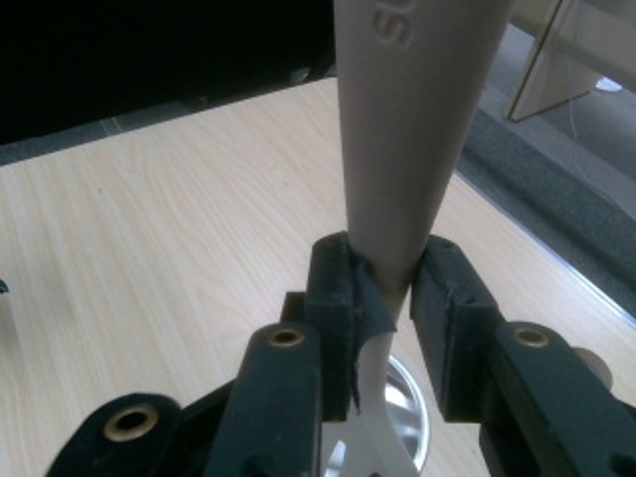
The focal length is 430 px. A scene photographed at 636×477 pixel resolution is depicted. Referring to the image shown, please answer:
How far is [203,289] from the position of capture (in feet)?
1.427

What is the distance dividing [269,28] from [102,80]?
37.6 centimetres

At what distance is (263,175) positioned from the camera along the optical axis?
542mm

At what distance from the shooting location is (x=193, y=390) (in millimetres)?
371

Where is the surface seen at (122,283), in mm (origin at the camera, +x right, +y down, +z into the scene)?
(-192, 44, 434)

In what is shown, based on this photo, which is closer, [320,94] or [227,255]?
[227,255]

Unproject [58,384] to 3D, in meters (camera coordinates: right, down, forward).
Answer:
(-0.216, 0.122, 0.369)

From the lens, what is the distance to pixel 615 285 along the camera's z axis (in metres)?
1.406

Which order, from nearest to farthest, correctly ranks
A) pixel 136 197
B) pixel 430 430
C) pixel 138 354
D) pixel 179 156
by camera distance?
pixel 430 430 → pixel 138 354 → pixel 136 197 → pixel 179 156

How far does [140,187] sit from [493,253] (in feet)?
1.375

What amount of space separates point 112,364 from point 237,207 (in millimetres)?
209

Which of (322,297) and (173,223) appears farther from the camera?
(173,223)

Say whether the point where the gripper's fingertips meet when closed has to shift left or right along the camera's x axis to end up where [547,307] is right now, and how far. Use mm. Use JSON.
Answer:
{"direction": "right", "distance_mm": 230}

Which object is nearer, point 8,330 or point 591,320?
point 8,330

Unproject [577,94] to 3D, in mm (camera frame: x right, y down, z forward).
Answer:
(1307, -727, 2096)

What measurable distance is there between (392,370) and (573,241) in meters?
1.428

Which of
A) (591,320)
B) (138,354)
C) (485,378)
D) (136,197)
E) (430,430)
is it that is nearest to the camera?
(485,378)

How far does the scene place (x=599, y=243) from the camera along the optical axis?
151.8 centimetres

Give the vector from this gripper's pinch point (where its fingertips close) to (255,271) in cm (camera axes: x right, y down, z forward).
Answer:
(-7.9, 2.5, 34.0)

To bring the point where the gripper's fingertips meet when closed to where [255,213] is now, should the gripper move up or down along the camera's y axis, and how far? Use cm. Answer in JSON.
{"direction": "up", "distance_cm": 3.7}

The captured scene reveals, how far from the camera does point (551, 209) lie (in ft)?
5.285

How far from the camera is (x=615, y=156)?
1.840 meters

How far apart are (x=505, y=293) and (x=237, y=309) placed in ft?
0.925

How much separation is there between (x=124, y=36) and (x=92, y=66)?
0.280 feet

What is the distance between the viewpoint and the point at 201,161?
551mm

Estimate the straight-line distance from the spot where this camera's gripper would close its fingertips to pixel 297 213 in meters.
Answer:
0.397

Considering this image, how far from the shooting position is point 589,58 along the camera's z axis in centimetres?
158.1
